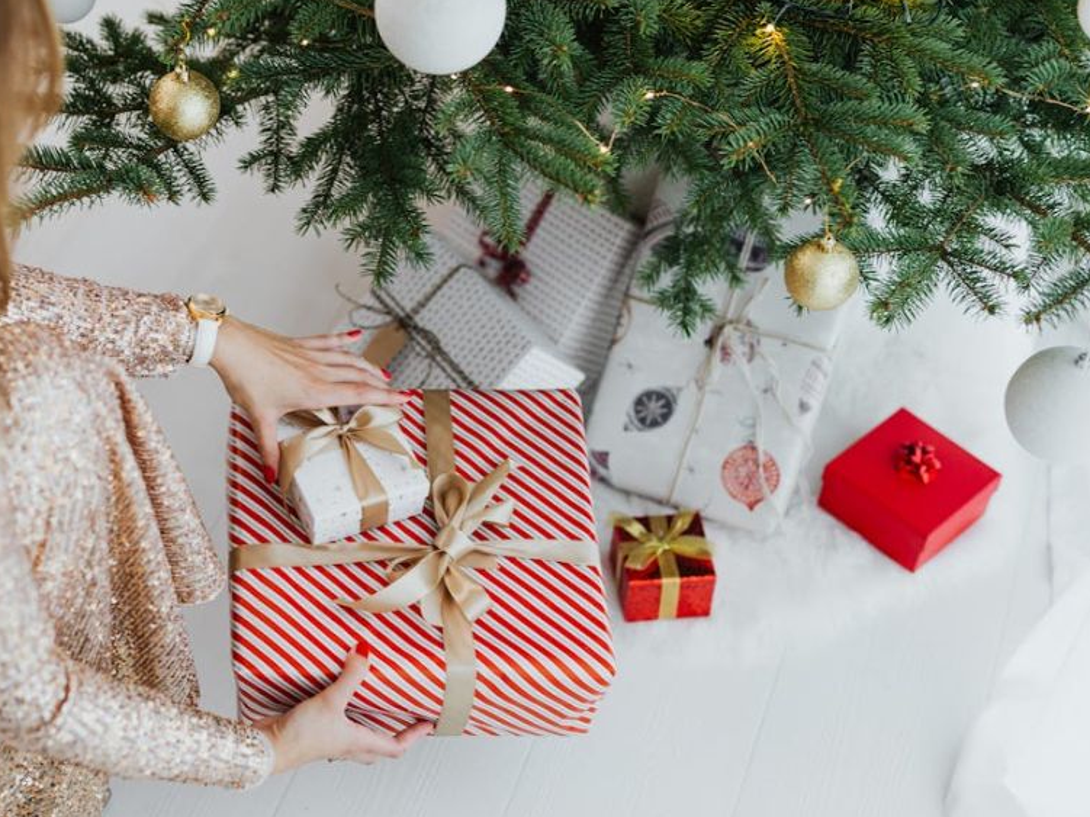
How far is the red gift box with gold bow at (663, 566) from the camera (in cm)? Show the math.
Opposite edges: (662, 514), (662, 620)
Actual size ≈ 12.5 cm
Size in pixels = 620 - 514 = 106 px
Focal length ≈ 1260 px
Depth = focal length * actual size / size in pixels = 1260 * 12.5 / 106 = 148.6 cm
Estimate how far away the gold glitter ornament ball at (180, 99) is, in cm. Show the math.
Opposite edges: (184, 66), (184, 142)
Actual size ≈ 7.6 cm
Size in pixels = 142 - 66 = 76 px
Depth = focal length * actual size / size in pixels = 1260 * 7.6 / 76 = 126.0 cm
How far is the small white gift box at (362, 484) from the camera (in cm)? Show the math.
Opposite edges: (278, 477), (428, 477)
Actual size ≈ 14.4 cm
Size in pixels = 428 - 278 = 150 px
Depth = focal length * actual size / size in pixels = 1260 * 14.4 / 150 = 121.0 cm
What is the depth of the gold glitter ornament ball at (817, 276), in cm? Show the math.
Opposite edges: (826, 232), (826, 311)
Actual size ≈ 7.1 cm
Size in pixels = 311 - 232 = 79 px
Depth = focal length * actual size / size in pixels = 1260 * 7.1 / 79 = 113.2 cm
